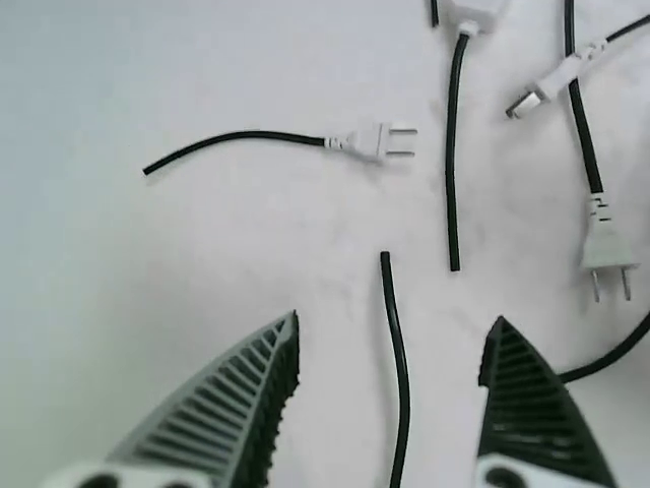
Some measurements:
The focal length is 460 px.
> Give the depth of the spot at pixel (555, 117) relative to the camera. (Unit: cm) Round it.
24 cm
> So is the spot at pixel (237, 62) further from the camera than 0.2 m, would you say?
yes
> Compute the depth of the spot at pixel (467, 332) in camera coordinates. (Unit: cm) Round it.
24 cm
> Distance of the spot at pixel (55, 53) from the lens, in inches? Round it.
14 in
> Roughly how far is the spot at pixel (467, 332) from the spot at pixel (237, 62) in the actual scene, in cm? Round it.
23 cm
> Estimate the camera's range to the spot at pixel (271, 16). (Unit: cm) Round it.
31 cm
